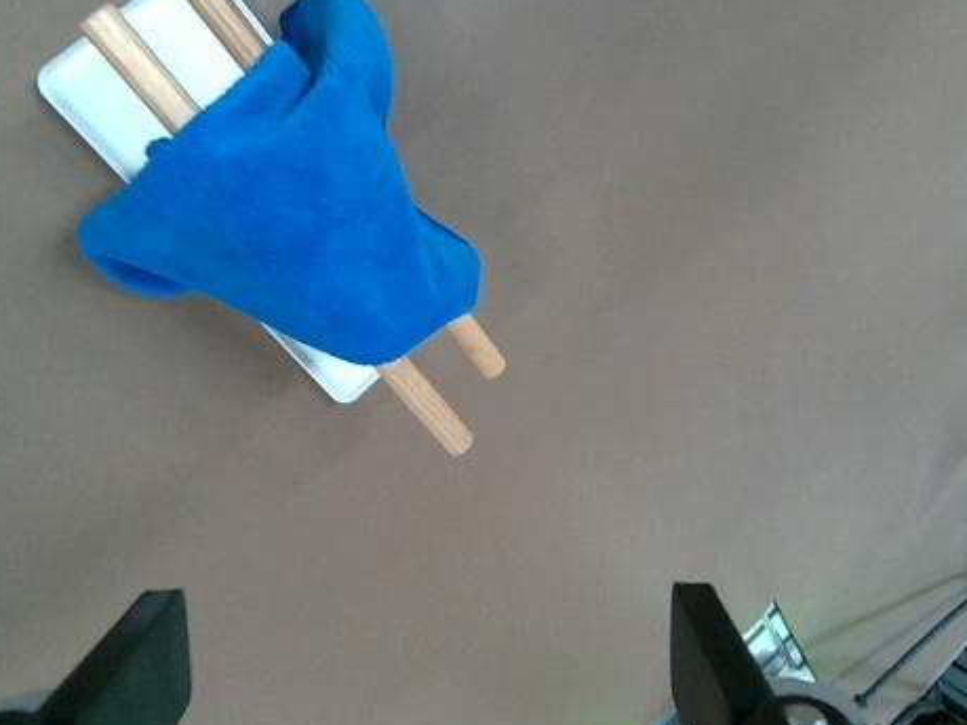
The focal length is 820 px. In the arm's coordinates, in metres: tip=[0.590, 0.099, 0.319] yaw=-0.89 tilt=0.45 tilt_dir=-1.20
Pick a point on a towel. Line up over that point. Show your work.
Towel: pixel (285, 211)
Spot straight below the gripper: (223, 291)
Offset right in the picture ~ 0.010 m
Offset up in the picture ~ 0.059 m
Picture right, in the arm's axes = (cos(yaw), sin(yaw)) = (cos(-0.89), sin(-0.89)) = (0.629, -0.777)
Picture up, in the arm's axes = (-sin(yaw), cos(yaw)) = (0.777, 0.629)
Move = offset right * picture right + offset up * picture up = 0.010 * (0.629, -0.777) + 0.059 * (0.777, 0.629) = (0.052, 0.029) m
New position = tip + move = (0.590, 0.099) + (0.052, 0.029) = (0.642, 0.128) m
Distance to move = sqrt(0.052**2 + 0.029**2) = 0.060 m
Lined up before the move (within 0.02 m)? 0.060 >= 0.02, so no
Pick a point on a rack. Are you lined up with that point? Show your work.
Rack: pixel (144, 85)
Spot straight below the gripper: (223, 291)
Offset right in the picture ~ -0.035 m
Offset up in the picture ~ 0.107 m
Picture right, in the arm's axes = (cos(yaw), sin(yaw)) = (cos(-0.89), sin(-0.89)) = (0.629, -0.777)
Picture up, in the arm's axes = (-sin(yaw), cos(yaw)) = (0.777, 0.629)
Move = offset right * picture right + offset up * picture up = -0.035 * (0.629, -0.777) + 0.107 * (0.777, 0.629) = (0.061, 0.094) m
New position = tip + move = (0.590, 0.099) + (0.061, 0.094) = (0.651, 0.193) m
Distance to move = sqrt(0.061**2 + 0.094**2) = 0.112 m
Lined up (within 0.02 m)? 0.112 >= 0.02, so no
